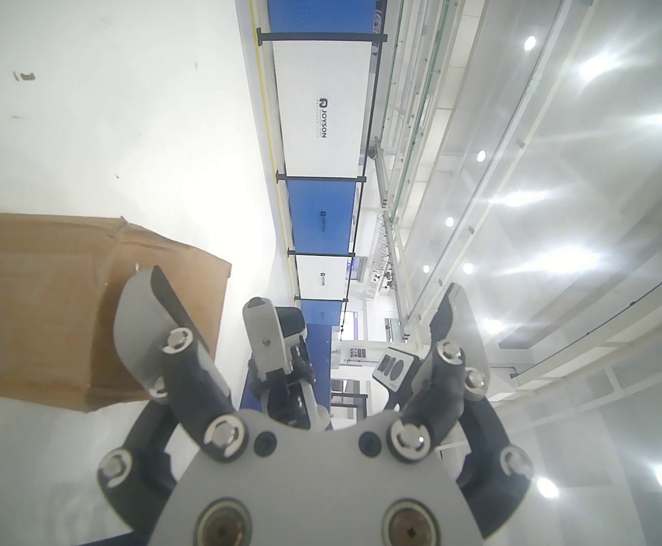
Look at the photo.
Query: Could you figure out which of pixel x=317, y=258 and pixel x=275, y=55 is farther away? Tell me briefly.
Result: Between pixel x=317, y=258 and pixel x=275, y=55, the more distant from the lens is pixel x=317, y=258.
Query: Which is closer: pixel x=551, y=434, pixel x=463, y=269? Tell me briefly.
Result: Of pixel x=463, y=269 and pixel x=551, y=434, the one nearer the lens is pixel x=551, y=434.
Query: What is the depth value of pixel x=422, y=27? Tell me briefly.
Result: The range from the camera to pixel x=422, y=27 is 13.0 feet.
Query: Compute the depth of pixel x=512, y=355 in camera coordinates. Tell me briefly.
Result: Pixel x=512, y=355 is at a depth of 15.9 feet.
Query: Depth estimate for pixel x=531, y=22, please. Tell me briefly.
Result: In camera coordinates, pixel x=531, y=22 has a depth of 9.8 feet.
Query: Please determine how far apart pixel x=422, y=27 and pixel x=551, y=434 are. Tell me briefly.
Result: The Euclidean distance from pixel x=422, y=27 to pixel x=551, y=434 measures 23.7 feet.
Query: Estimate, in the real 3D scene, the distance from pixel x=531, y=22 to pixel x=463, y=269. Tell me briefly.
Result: In the real scene, pixel x=531, y=22 and pixel x=463, y=269 are separated by 13.9 feet, point to point.
